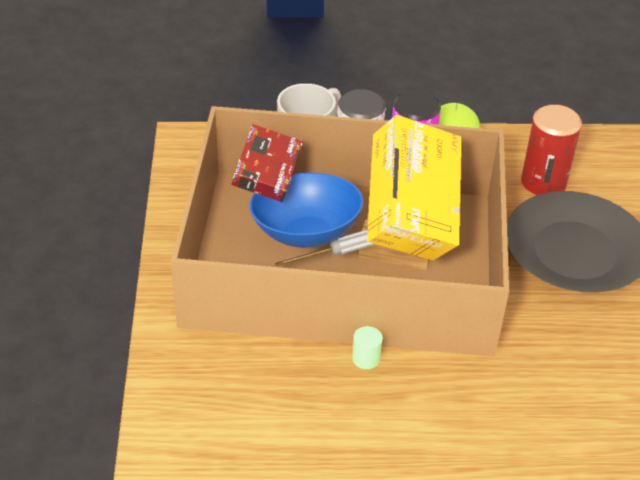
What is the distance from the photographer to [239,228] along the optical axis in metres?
1.544

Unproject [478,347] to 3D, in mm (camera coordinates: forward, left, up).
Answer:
(1389, -196, -133)

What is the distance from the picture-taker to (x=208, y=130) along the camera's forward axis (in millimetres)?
1508

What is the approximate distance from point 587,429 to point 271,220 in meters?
0.480

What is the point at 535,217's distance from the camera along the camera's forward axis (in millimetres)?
1563

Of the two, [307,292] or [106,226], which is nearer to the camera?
[307,292]

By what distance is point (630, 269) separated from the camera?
4.894 ft

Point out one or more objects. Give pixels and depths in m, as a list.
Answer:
- box [415, 189]: 1.366 m
- cylinder [367, 347]: 1.352 m

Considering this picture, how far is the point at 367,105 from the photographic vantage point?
5.096ft

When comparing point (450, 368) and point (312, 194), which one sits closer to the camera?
point (450, 368)

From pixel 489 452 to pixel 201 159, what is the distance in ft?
1.716

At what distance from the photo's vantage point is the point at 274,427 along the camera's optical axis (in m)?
1.313

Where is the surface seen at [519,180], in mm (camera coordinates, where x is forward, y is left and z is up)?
(1635, -290, 87)

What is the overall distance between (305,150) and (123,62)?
5.543ft

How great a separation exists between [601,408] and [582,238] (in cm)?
28.7

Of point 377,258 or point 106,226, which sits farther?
point 106,226

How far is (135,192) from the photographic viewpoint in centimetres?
275.9

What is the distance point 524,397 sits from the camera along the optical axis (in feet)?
4.442
